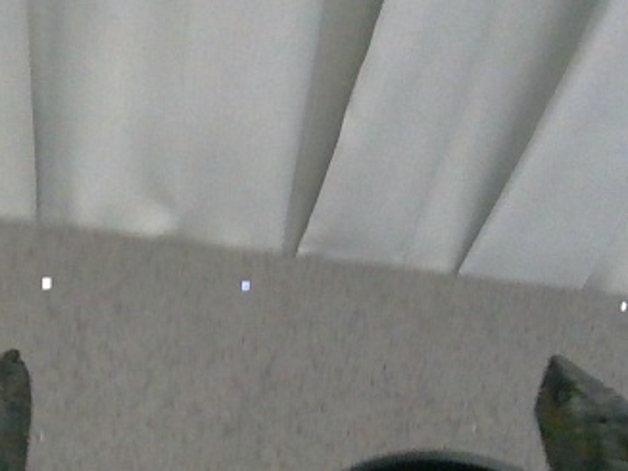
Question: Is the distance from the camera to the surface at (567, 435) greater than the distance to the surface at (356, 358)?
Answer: no

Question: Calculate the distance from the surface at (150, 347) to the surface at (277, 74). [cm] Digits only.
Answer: 18.9

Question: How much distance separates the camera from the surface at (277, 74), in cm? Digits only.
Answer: 48.3

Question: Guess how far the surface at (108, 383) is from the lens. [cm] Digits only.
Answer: 44.4

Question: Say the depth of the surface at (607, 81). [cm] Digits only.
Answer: 49.8

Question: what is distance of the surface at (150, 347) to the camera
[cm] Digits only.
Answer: 47.4

